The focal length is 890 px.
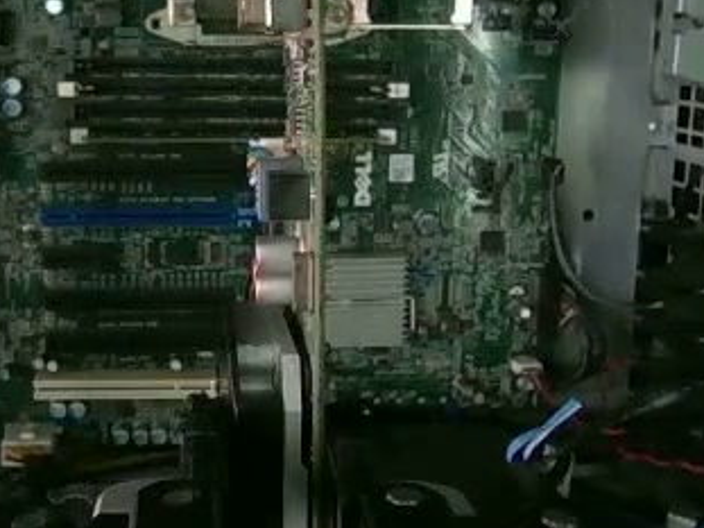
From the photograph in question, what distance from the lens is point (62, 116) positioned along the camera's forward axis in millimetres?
392

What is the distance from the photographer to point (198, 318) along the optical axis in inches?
16.82

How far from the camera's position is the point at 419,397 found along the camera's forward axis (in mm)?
461

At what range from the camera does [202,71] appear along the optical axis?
1.306 ft

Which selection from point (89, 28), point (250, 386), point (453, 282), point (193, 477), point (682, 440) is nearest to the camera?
point (193, 477)

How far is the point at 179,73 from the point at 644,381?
0.809 ft

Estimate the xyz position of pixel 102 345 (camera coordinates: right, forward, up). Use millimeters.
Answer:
(-120, 423, -39)

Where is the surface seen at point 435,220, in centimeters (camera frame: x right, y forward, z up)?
(3.9, 43.4, 2.1)

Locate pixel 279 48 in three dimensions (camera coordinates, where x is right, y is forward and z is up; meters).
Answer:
(-0.034, 0.407, 0.100)

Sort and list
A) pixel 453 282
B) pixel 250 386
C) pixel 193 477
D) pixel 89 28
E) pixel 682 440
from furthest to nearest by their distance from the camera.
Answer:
pixel 453 282
pixel 682 440
pixel 89 28
pixel 250 386
pixel 193 477

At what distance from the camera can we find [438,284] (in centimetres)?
44.7

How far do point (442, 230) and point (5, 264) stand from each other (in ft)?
0.686

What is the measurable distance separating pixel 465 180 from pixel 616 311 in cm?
10.6

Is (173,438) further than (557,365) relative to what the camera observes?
No

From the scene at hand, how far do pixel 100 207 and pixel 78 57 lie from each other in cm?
7.1

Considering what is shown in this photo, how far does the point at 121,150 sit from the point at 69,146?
0.079ft

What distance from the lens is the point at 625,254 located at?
478mm

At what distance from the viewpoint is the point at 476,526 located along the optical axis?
0.108 metres

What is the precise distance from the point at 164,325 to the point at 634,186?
0.245 m

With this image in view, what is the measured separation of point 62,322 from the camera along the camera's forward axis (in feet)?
1.368

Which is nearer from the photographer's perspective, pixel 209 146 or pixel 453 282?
pixel 209 146

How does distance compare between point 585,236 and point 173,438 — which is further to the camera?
point 585,236

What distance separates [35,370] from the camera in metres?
0.421
